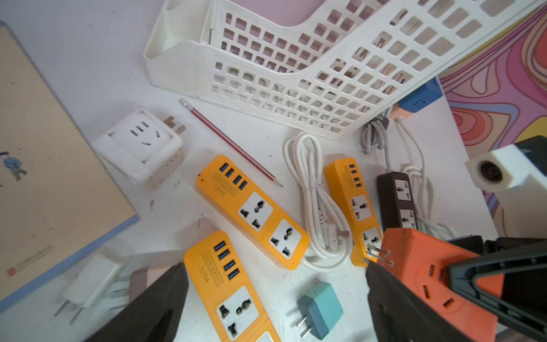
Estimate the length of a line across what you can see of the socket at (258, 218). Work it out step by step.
Real size: about 15.8 cm
Edge pixels: (205, 167), (301, 259)
Size in the image = sqrt((301 - 205)^2 + (259 - 167)^2) = 133 px
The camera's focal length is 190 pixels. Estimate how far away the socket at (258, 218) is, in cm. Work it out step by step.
Depth = focal length * real size / size in the image = 190 * 15.8 / 133 = 22.6 cm
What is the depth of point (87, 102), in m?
0.225
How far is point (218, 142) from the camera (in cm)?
27.3
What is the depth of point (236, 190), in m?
0.233
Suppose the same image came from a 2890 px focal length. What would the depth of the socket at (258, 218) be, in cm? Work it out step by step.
Depth = focal length * real size / size in the image = 2890 * 15.8 / 133 = 343.3 cm
